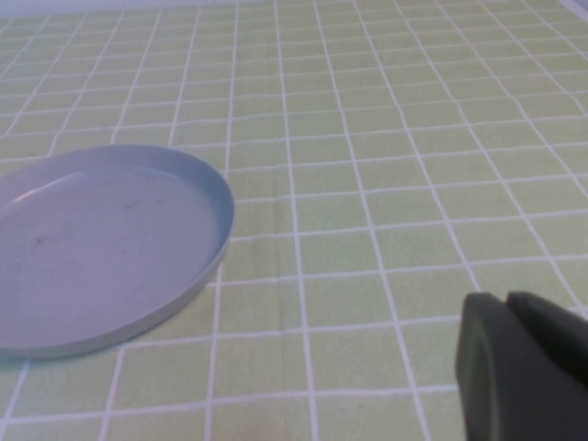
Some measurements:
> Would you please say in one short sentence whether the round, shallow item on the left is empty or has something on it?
The part of it in view is empty.
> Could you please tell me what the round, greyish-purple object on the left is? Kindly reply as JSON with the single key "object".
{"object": "plate"}
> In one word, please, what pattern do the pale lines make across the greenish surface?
Grid
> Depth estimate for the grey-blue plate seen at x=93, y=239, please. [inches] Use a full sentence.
From the lens, the grey-blue plate seen at x=93, y=239 is about 14.0 inches away.
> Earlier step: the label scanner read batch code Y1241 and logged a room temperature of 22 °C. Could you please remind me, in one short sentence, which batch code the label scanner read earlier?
The label scanner read batch code Y1241.
